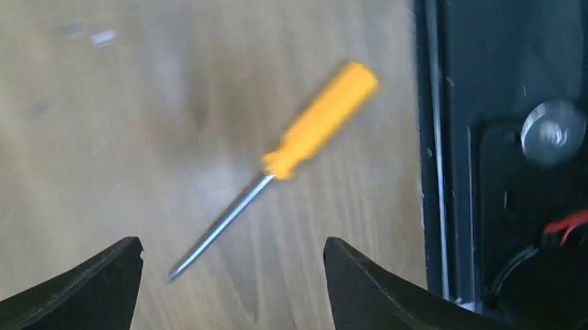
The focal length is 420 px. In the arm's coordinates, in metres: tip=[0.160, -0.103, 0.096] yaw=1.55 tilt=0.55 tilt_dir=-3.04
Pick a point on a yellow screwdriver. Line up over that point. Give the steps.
Yellow screwdriver: pixel (356, 82)
Where the gripper would land: (249, 179)
Error right in the image ≈ 0.052 m
Error up in the image ≈ 0.051 m
Image right, in the arm's axes = (cos(yaw), sin(yaw)) = (cos(1.55), sin(1.55)) = (0.021, 1.000)
Image up, in the arm's axes = (-sin(yaw), cos(yaw)) = (-1.000, 0.021)
Move = error right · image right + error up · image up = 0.052 · (0.021, 1.000) + 0.051 · (-1.000, 0.021) = (-0.050, 0.053) m
Goal = tip + move = (0.160, -0.103) + (-0.050, 0.053) = (0.110, -0.050) m
Length of the move = √((-0.050)² + 0.053²) = 0.073 m
Lined up to begin with (within 0.02 m)? 0.073 ≥ 0.02, so no
